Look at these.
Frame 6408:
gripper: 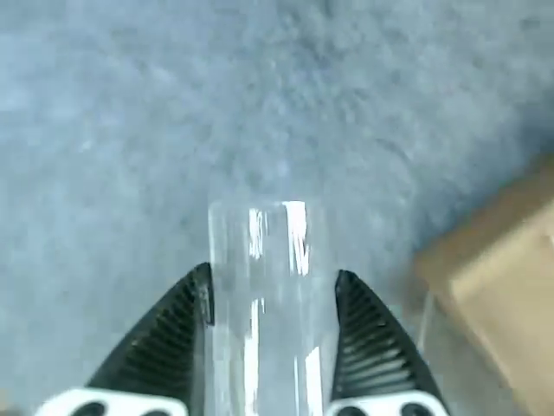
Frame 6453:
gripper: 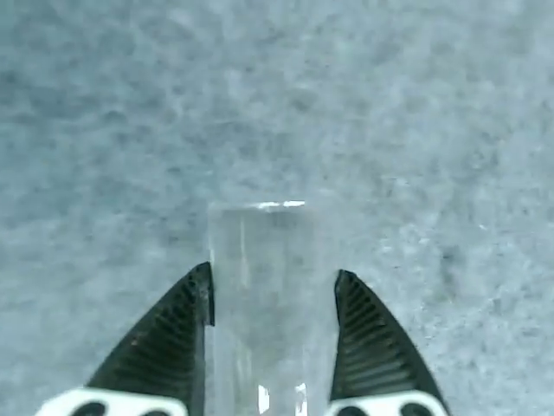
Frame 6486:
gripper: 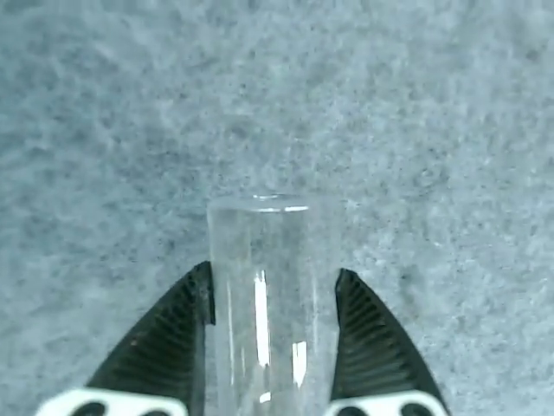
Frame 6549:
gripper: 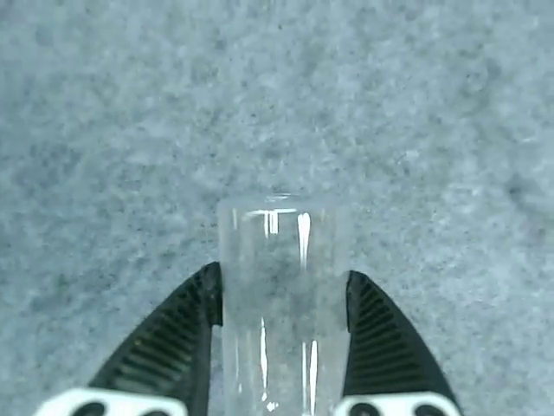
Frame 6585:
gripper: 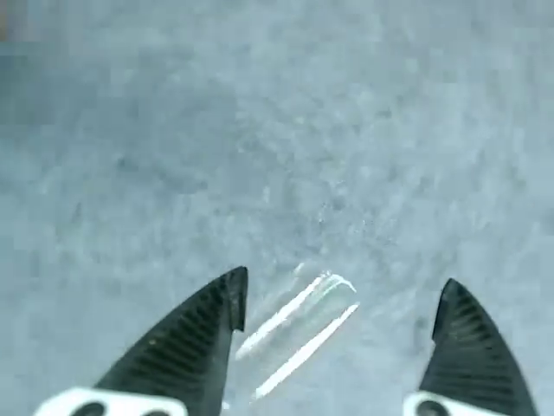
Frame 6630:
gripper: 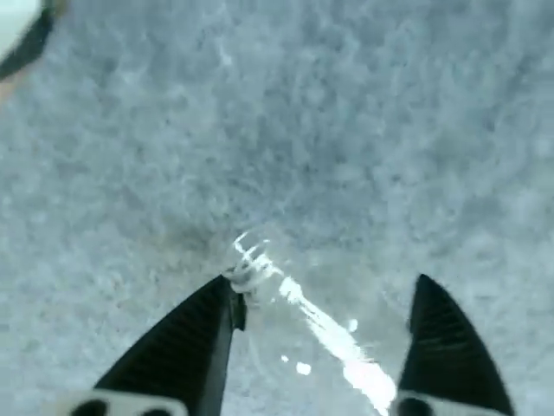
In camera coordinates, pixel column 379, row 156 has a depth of 10.7 cm.
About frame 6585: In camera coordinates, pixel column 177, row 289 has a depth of 18.8 cm.
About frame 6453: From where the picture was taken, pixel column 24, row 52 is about 12.1 cm away.
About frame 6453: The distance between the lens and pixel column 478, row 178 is 15.2 cm.
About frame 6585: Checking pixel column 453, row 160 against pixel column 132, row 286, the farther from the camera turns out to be pixel column 453, row 160.
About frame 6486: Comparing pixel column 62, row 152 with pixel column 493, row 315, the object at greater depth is pixel column 493, row 315.
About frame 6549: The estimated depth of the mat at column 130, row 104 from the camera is 13.7 cm.
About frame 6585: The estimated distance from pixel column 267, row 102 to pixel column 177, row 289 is 10.1 cm.
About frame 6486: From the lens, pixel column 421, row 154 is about 14.5 cm away.
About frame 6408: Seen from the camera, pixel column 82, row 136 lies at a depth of 17.3 cm.
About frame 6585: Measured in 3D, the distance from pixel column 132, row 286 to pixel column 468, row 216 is 18.4 cm.
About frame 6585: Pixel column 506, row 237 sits 23.3 cm from the camera.
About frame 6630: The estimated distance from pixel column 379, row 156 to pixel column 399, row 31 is 3.1 cm.
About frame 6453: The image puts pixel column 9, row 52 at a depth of 12.1 cm.
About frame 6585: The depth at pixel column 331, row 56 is 20.0 cm.
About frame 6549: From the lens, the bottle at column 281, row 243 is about 13.3 cm away.
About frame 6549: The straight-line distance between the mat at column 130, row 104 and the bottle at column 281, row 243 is 7.2 cm.
